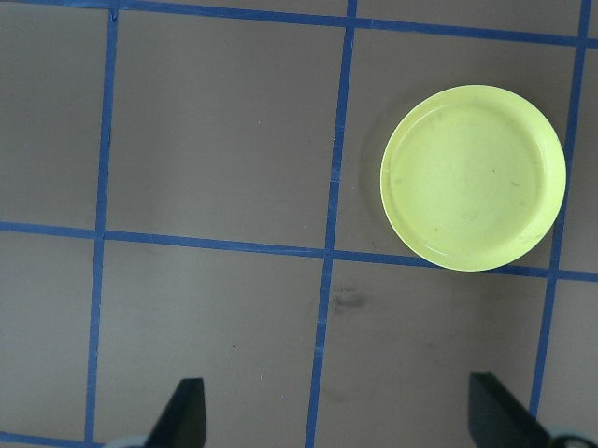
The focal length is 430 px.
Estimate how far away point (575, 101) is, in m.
0.441
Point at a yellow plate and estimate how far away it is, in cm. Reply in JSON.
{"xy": [472, 178], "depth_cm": 44.6}
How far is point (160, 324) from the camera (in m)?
0.466
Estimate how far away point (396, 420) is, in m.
0.472
